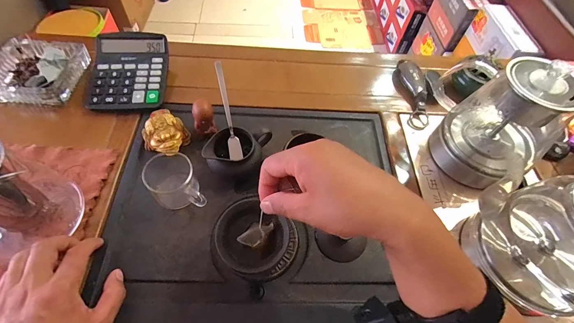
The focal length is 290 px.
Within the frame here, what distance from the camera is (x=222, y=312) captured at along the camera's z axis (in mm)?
334

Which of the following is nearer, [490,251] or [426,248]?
[426,248]

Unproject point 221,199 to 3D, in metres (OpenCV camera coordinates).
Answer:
(-0.094, 0.054, 0.408)

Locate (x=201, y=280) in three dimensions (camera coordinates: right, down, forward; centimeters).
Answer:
(-10.5, 14.6, 35.1)

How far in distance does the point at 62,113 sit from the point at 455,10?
1253mm

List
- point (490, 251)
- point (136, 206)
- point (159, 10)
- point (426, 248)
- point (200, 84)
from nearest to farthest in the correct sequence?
1. point (426, 248)
2. point (490, 251)
3. point (136, 206)
4. point (200, 84)
5. point (159, 10)

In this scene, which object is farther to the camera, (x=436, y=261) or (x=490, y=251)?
(x=490, y=251)

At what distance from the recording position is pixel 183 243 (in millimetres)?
370

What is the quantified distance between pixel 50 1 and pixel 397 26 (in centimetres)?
162.0

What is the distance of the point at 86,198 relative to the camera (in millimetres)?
376

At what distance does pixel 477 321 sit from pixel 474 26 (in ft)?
3.634

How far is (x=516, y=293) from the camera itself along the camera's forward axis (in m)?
0.319

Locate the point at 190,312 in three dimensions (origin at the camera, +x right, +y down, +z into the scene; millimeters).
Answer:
(-113, 175, 332)

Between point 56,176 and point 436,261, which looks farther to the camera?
point 56,176

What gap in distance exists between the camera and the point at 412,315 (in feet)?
0.802

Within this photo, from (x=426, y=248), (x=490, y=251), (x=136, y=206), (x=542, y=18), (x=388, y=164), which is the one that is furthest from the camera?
(x=542, y=18)

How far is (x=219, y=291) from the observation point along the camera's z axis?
34.6cm

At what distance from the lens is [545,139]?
385mm

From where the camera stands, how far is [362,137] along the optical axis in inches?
18.69

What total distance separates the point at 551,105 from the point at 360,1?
1770mm

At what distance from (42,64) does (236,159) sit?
32.3 centimetres

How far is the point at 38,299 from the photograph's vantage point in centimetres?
26.7

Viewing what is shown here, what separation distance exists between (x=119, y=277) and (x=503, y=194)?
17.70 inches
